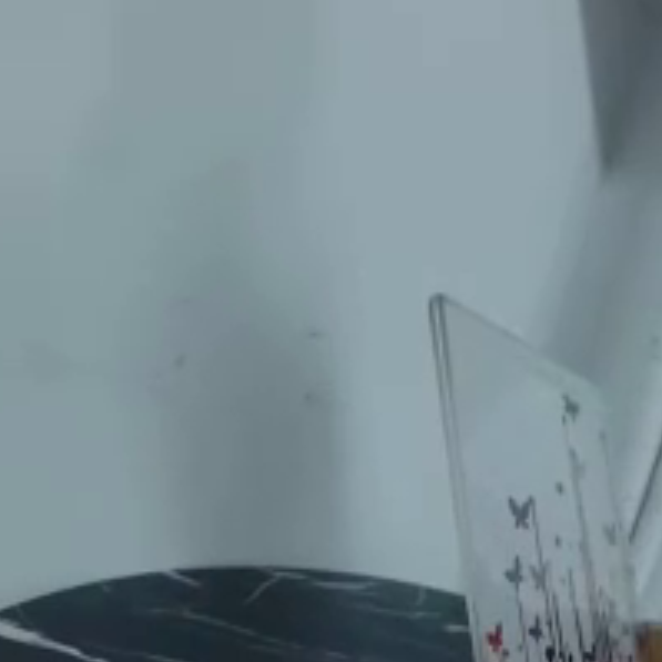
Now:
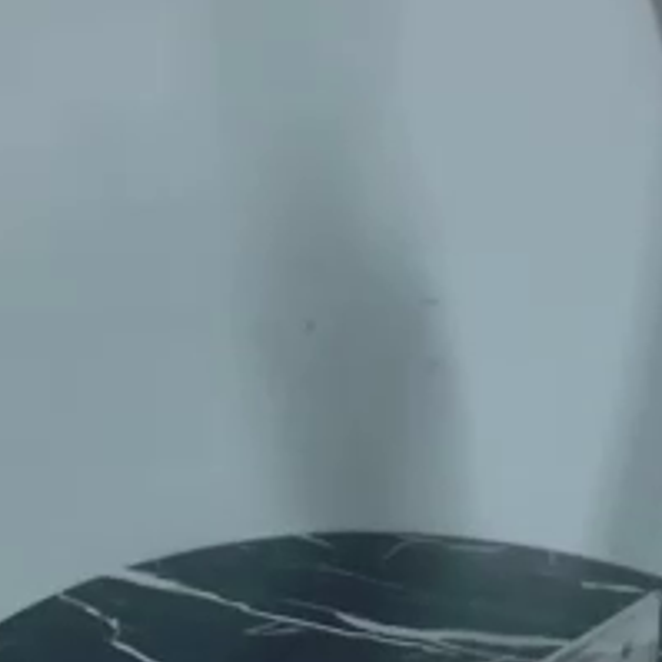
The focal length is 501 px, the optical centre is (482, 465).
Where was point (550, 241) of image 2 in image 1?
[444, 274]
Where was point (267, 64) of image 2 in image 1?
[152, 83]
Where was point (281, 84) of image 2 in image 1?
[165, 105]
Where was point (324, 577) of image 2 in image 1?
[185, 625]
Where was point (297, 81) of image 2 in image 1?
[184, 102]
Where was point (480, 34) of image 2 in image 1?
[392, 57]
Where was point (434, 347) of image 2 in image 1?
[312, 383]
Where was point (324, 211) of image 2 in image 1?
[202, 243]
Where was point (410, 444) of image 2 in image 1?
[284, 479]
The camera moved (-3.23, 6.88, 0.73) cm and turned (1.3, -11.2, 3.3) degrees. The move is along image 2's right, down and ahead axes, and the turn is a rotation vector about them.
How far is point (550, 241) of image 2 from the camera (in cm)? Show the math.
Match in image 1: (444, 274)
Lens distortion: too large to triangulate
Depth by eye ≈ 71.1 cm
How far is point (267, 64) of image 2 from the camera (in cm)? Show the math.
Match in image 1: (152, 83)
Lens distortion: too large to triangulate
Depth by eye ≈ 38.0 cm
